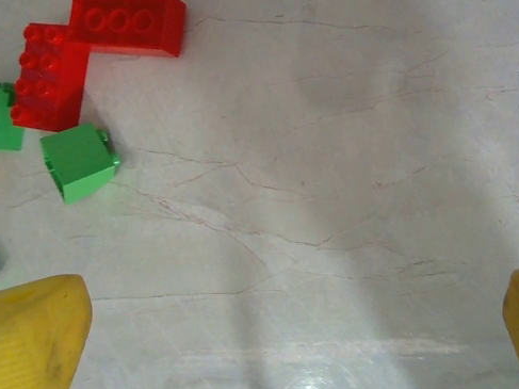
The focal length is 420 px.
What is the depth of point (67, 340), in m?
0.09
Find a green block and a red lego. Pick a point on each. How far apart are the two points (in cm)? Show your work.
Green block: pixel (82, 163), depth ≈ 23.1 cm
Red lego: pixel (117, 21), depth ≈ 23.5 cm
Offset in the image plane ≈ 8.2 cm
Depth offset = 23.5 - 23.1 = 0.4 cm
Total distance = sqrt(offset in the image plane^2 + depth offset^2) = sqrt(8.2^2 + 0.4^2) = 8.2 cm
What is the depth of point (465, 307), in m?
0.20
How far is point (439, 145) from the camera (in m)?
0.20
